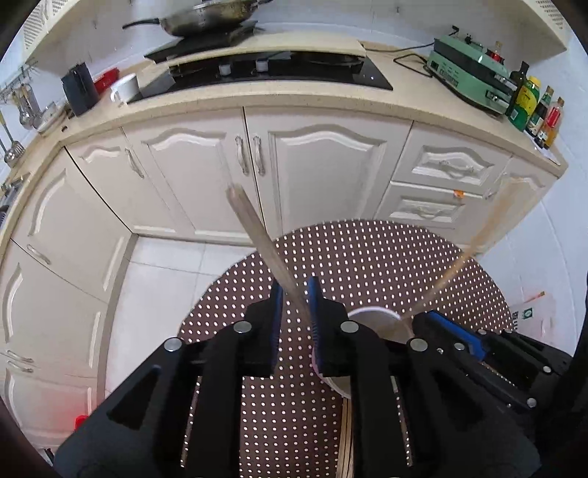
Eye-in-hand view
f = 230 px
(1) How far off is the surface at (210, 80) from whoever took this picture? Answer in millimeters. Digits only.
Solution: 470
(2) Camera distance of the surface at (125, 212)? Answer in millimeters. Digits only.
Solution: 874
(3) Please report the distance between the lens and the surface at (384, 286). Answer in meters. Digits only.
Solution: 0.287
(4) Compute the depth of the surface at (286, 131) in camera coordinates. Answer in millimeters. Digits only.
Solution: 512
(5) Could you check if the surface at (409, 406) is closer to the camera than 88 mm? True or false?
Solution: True.
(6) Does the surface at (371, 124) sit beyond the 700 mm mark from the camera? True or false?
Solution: False.
